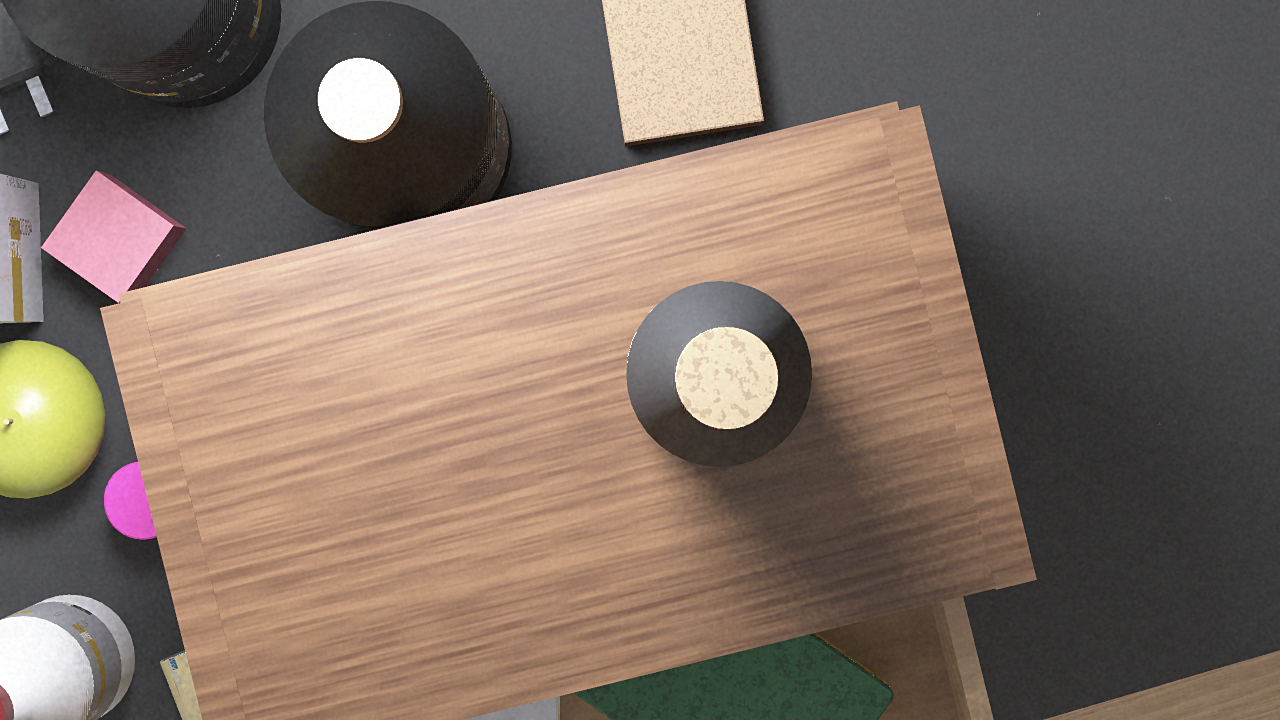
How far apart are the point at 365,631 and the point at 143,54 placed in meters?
0.251

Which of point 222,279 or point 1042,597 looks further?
point 1042,597

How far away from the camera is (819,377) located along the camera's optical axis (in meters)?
1.192

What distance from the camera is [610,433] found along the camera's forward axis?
1192 millimetres

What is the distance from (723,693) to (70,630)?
31.0 centimetres

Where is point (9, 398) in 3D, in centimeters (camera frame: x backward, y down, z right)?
(-144.5, 1.7, -27.9)

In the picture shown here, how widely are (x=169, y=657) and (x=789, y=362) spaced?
1.800 ft

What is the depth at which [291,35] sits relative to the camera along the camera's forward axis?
150.9cm

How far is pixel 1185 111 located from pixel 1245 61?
3.6 cm

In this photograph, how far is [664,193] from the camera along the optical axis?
3.908 feet

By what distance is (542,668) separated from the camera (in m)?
1.193

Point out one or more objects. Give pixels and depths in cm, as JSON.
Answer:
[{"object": "block", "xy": [113, 236], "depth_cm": 146.7}]

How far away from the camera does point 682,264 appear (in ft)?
3.909

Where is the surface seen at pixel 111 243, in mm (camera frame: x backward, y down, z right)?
(-1467, -52, -237)

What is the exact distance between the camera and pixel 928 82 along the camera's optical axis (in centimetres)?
150.9

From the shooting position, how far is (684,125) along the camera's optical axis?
147.8 centimetres

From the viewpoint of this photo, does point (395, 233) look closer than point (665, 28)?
Yes

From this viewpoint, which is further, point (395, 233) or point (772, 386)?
point (395, 233)
